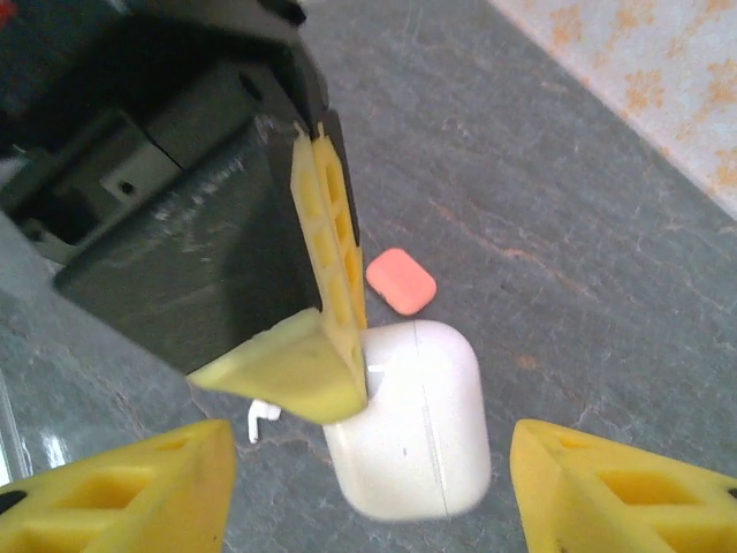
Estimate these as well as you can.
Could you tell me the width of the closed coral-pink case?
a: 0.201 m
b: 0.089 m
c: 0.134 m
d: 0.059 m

d

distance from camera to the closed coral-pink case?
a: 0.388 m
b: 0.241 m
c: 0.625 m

a

